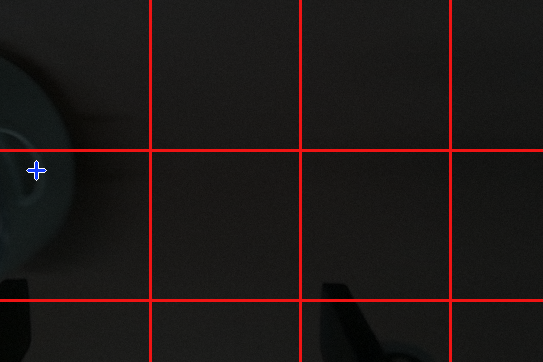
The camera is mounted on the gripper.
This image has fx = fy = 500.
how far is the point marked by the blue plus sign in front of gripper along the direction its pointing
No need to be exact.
0.29 m
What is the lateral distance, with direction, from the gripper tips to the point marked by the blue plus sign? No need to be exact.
0.15 m to the left
